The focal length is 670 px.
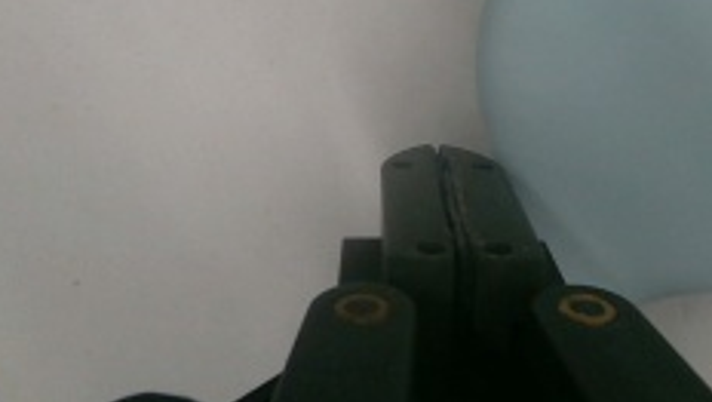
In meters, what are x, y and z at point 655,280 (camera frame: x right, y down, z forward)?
(0.047, 0.012, 0.102)

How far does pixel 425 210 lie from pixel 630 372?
35mm

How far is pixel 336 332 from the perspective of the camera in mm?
68

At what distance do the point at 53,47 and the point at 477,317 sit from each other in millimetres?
113

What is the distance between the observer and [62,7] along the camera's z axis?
14.4cm

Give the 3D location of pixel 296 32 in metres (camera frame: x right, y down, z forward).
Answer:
(-0.012, -0.035, 0.139)

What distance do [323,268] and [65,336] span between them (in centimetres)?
5.6

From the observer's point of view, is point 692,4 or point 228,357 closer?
point 692,4

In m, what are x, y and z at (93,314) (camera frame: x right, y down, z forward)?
(-0.055, 0.024, 0.142)

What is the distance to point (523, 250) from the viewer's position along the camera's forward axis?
7.9 cm

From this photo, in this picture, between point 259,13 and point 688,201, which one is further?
point 259,13

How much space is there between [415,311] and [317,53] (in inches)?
2.98

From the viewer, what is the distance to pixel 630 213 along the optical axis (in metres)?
0.10

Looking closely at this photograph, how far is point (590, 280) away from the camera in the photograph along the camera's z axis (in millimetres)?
105

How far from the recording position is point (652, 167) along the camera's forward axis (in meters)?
0.09

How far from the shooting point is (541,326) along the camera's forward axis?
68 mm

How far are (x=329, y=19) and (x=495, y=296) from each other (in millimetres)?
81

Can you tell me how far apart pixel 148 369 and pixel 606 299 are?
0.10 metres

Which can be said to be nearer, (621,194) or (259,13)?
(621,194)

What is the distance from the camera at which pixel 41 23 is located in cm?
14.5

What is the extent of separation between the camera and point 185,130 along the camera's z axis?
0.14m
